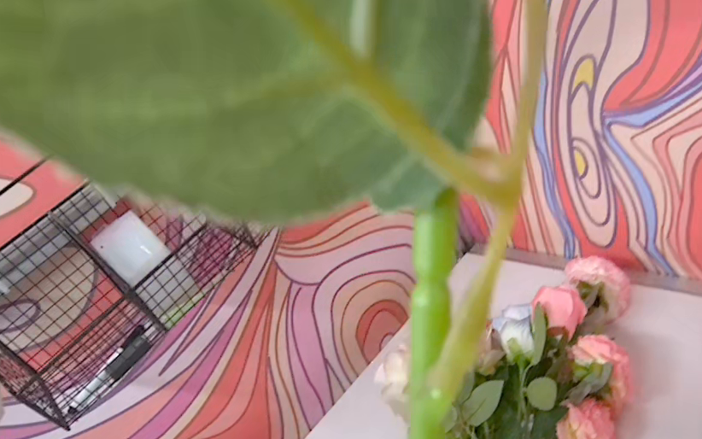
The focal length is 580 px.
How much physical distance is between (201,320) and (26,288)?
0.190 m

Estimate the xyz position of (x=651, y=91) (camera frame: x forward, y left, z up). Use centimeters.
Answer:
(55.8, -29.8, 11.7)

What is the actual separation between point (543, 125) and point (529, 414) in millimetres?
334

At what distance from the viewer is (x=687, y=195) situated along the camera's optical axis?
0.582 meters

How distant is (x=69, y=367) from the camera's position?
63.6 centimetres

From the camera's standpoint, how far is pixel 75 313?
2.134 ft

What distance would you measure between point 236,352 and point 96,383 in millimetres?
229

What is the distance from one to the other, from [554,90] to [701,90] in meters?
0.165

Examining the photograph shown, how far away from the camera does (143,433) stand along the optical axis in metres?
0.711

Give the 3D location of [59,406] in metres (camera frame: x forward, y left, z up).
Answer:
(0.584, 0.284, -0.177)

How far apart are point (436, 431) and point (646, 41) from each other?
564 mm

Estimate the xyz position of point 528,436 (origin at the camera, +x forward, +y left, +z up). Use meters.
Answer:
(0.508, -0.168, -0.194)

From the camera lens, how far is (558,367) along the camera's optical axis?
0.519 metres

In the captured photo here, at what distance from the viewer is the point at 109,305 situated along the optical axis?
0.666 m

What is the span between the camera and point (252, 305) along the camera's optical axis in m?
0.775

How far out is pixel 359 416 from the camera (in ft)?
2.383

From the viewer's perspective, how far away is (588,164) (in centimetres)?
66.6
